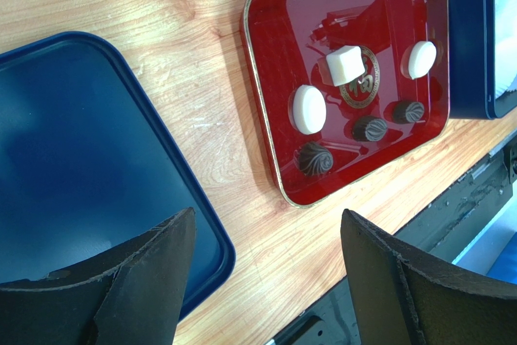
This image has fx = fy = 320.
1. If the wrist rolled 180 degrees so the camera is upside down, would the white cube @ (344, 64) show up to the left or right of the blue lid?
left
2. From the viewpoint of someone looking back toward the camera, is the blue lid right of the white cube @ (344, 64)?
yes
3. If an ultrasonic sensor beside the lens pinged both, which echo would return first: the blue lid or the white cube @ (344, 64)?
the blue lid
4. In standard image coordinates, where y grows downward, which of the white cube @ (344, 64) or the blue lid has the larger y value?
the blue lid
